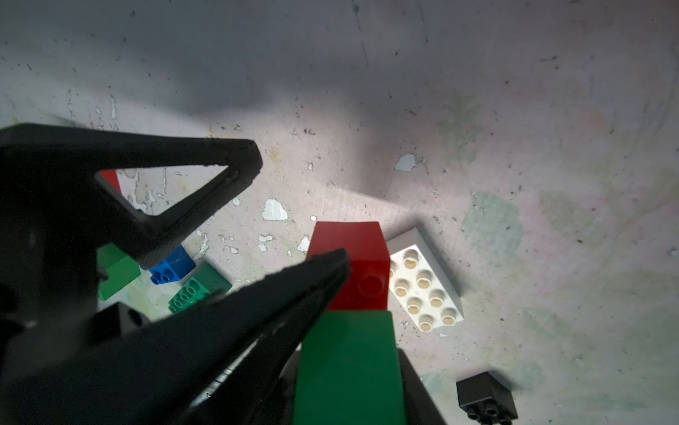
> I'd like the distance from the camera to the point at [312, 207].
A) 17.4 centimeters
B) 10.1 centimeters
A)
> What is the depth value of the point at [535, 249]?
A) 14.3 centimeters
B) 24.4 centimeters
A)
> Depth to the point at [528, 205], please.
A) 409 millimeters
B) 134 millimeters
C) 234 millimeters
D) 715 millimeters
B)
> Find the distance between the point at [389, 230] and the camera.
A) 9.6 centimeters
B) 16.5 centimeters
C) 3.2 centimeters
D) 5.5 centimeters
B)
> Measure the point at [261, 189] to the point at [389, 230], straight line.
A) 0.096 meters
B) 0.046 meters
A)
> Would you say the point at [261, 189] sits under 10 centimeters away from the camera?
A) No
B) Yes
A)
